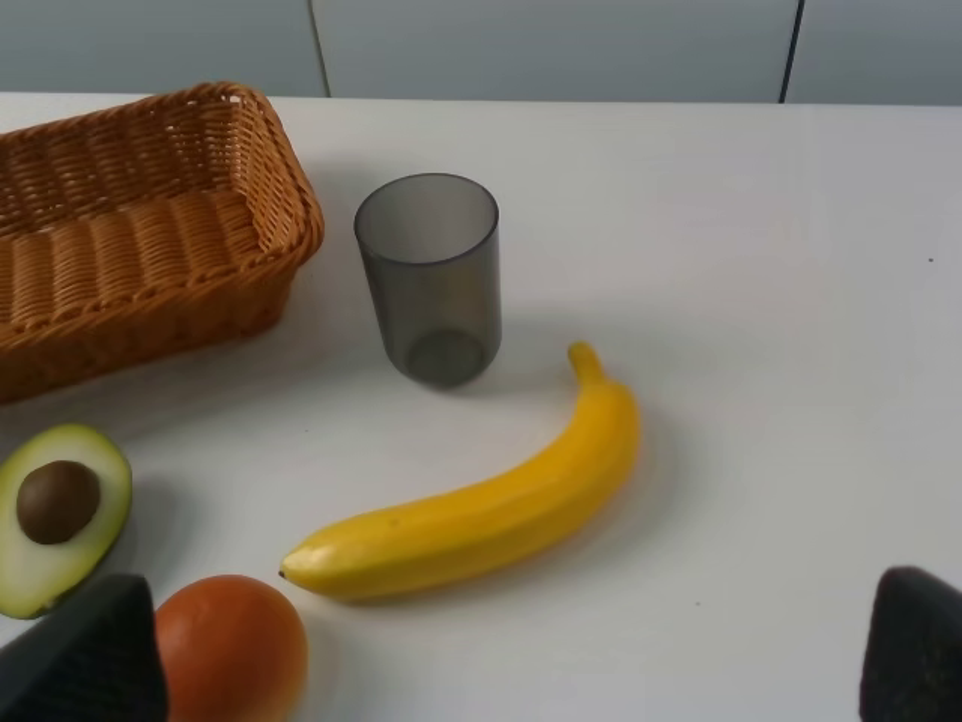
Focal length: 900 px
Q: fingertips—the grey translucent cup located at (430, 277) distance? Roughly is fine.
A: approximately 12 inches
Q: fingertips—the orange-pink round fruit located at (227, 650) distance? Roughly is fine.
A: approximately 10 inches
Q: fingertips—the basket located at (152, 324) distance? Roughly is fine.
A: approximately 15 inches
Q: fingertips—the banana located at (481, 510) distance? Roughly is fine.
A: approximately 11 inches
